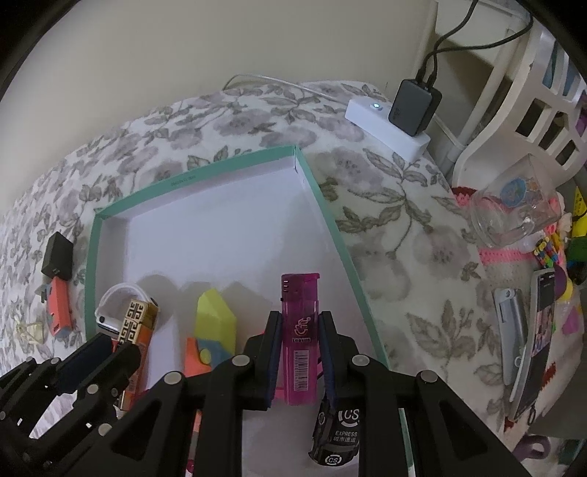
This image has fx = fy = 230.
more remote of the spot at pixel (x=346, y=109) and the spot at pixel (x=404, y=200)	the spot at pixel (x=346, y=109)
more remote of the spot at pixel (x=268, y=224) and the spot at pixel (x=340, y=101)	the spot at pixel (x=340, y=101)
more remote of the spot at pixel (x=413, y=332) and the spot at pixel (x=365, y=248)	the spot at pixel (x=365, y=248)
